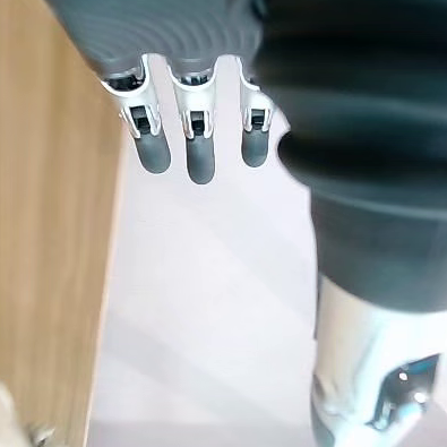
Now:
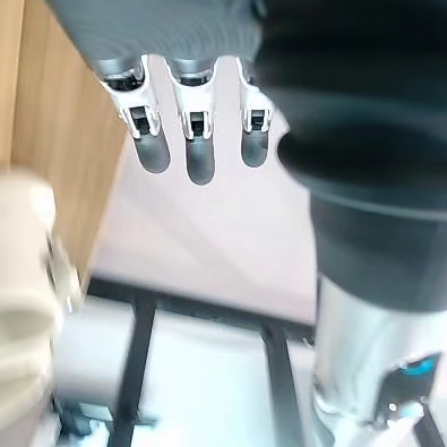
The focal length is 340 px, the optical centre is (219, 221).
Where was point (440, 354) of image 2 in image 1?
on the gripper
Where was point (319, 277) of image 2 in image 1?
on the gripper
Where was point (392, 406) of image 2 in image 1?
on the gripper
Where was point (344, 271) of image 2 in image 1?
on the gripper
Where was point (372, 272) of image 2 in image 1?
on the gripper
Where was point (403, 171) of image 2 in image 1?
on the gripper
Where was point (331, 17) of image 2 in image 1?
on the gripper
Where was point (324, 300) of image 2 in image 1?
on the gripper
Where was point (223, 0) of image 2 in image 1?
on the gripper
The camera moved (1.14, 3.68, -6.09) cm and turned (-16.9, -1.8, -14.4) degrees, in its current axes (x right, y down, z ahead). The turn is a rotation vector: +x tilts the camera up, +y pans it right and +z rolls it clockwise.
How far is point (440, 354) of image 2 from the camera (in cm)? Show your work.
Same point in image 1: it moves with the camera, so can't triangulate
Estimated depth: about 6.6 cm
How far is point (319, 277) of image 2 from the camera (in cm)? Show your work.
Same point in image 1: it moves with the camera, so can't triangulate
Estimated depth: about 7.1 cm
